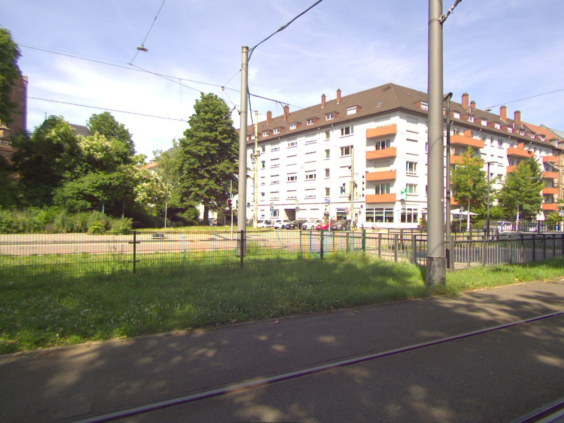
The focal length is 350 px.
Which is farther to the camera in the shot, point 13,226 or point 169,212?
point 169,212

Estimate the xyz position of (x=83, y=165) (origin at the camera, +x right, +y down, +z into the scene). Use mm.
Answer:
(-17888, -3950, 30708)

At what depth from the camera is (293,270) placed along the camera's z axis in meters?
8.21

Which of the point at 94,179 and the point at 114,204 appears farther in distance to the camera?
the point at 114,204

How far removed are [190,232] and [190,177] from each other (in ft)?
45.8

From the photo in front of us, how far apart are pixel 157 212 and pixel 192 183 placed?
6.41 metres

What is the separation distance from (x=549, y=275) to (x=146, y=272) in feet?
32.3

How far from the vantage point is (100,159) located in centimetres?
3026

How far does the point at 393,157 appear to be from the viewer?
46135mm

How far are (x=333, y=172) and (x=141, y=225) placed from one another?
97.5 ft

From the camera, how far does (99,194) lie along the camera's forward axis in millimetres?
29496

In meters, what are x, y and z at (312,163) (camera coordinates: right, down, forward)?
(4.80, -7.44, 56.04)

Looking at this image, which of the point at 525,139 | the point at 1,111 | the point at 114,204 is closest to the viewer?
the point at 1,111

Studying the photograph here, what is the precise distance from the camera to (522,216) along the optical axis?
184ft

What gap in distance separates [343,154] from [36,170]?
3816 centimetres

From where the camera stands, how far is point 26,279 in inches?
279

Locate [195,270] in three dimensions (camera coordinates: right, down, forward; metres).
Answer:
(-2.06, 1.35, 8.16)

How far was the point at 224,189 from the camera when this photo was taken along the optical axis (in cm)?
4306

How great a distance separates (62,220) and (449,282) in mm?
28549

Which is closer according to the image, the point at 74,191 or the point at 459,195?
the point at 74,191

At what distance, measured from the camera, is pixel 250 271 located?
28.0 ft

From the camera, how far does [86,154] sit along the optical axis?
3026cm

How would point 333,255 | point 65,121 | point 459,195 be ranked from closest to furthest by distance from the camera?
point 333,255 < point 65,121 < point 459,195
